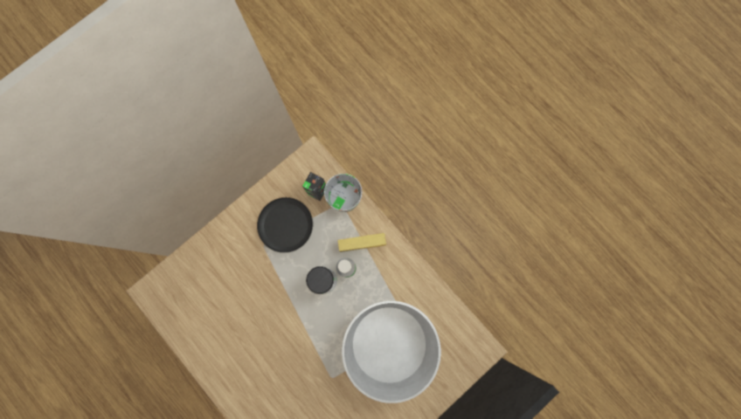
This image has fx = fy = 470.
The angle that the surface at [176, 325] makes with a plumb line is 90 degrees.
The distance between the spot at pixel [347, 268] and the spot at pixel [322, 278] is 0.065 m.
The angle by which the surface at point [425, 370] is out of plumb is 8 degrees.
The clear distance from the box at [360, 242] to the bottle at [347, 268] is 0.021 m.
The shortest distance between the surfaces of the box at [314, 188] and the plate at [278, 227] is 0.026 m.
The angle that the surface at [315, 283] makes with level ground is 0 degrees.
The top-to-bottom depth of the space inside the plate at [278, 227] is 0.014 m.
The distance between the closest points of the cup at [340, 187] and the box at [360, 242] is 0.069 m.
